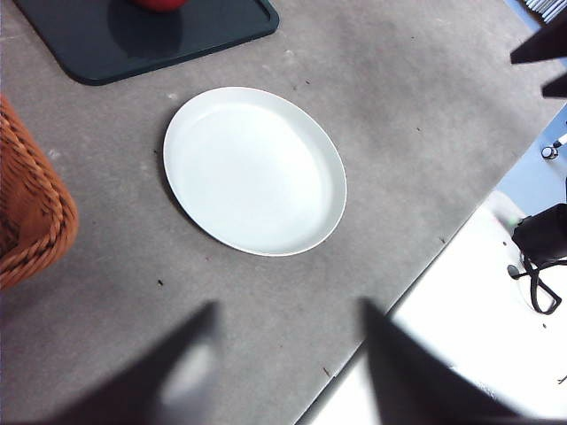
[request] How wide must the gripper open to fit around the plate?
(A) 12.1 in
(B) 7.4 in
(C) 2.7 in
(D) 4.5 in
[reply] (B) 7.4 in
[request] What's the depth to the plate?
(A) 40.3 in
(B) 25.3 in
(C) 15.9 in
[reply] (C) 15.9 in
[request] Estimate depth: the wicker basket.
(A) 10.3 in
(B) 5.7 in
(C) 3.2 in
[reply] (A) 10.3 in
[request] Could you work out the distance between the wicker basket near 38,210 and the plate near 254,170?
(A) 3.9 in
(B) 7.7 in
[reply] (B) 7.7 in
